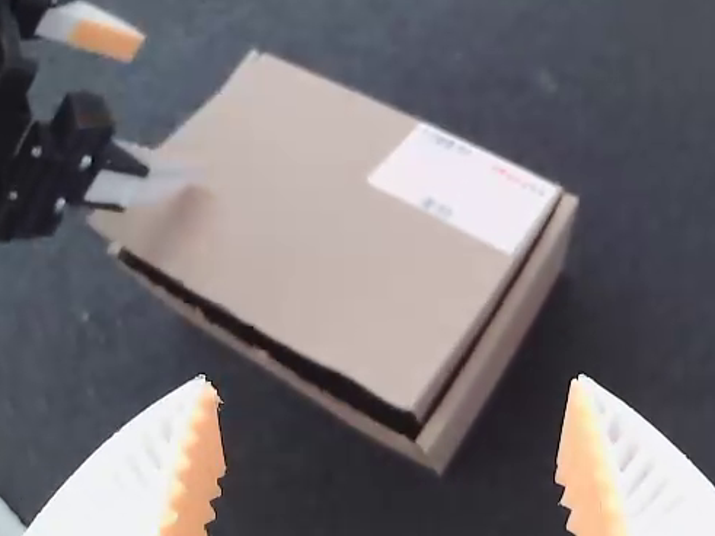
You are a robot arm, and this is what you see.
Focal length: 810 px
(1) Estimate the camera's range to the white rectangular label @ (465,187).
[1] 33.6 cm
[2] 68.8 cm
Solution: 1
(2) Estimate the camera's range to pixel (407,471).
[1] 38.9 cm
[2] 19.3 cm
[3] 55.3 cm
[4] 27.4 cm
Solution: 1
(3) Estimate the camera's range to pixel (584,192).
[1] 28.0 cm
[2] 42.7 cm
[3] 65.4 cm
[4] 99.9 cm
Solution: 2
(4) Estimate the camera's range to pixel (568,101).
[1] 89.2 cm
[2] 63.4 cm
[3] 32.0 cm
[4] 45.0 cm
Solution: 4
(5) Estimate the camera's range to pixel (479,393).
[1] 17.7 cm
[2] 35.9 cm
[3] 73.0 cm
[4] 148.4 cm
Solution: 2
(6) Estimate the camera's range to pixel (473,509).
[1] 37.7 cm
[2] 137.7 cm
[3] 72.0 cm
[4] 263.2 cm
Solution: 1
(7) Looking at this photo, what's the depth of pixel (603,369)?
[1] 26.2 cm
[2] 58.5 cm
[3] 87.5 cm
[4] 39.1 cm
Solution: 4
